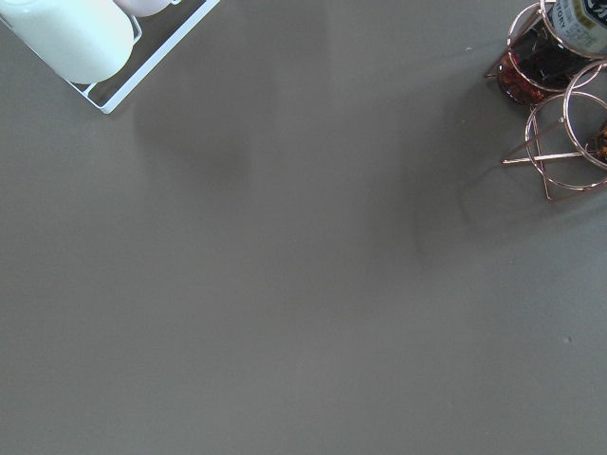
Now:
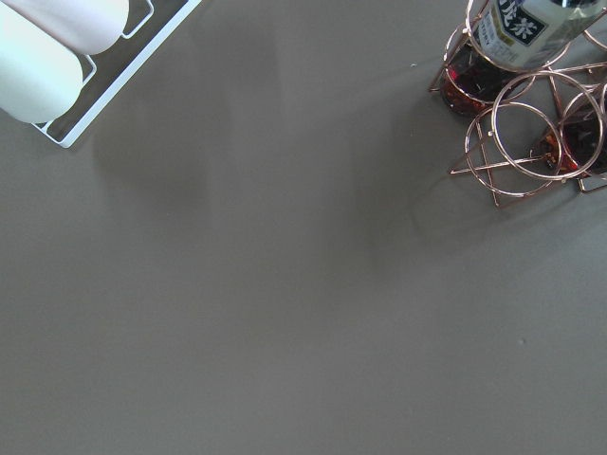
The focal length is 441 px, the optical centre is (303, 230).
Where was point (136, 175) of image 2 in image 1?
[177, 146]
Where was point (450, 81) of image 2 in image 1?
[512, 65]
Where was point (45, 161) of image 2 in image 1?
[85, 126]
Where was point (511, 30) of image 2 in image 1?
[594, 12]
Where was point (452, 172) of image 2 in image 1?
[505, 161]
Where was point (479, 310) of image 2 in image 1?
[524, 305]
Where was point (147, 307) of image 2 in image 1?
[183, 281]
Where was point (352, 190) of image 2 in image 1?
[399, 174]
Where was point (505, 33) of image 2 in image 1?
[587, 15]
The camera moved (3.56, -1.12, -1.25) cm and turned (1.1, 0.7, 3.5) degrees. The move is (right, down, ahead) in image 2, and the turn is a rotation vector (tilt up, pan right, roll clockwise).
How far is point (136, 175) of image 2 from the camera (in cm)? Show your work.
In image 1: (177, 146)
Lens distortion: small
With the camera's turn undone = (177, 146) rotated by (-1.1, -0.7, -3.5) degrees = (167, 162)
Parallax in x = 167 - 136 = 31 px
Pixels from centre = 167 - 303 = -136 px
Depth = (focal length * move right - pixels from centre * move ahead) / parallax = (441 * 3.56 - (-136) * (-1.25)) / 31 = (1569.96 - 170) / 31 = 1399.96 / 31 = 45.2 cm
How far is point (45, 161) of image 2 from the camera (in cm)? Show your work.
In image 1: (85, 126)
Lens distortion: small
With the camera's turn undone = (85, 126) rotated by (-1.1, -0.7, -3.5) degrees = (73, 148)
Parallax in x = 73 - 45 = 28 px
Pixels from centre = 73 - 303 = -230 px
Depth = (focal length * move right - pixels from centre * move ahead) / parallax = (441 * 3.56 - (-230) * (-1.25)) / 28 = (1569.96 - 287.5) / 28 = 1282.46 / 28 = 45.8 cm
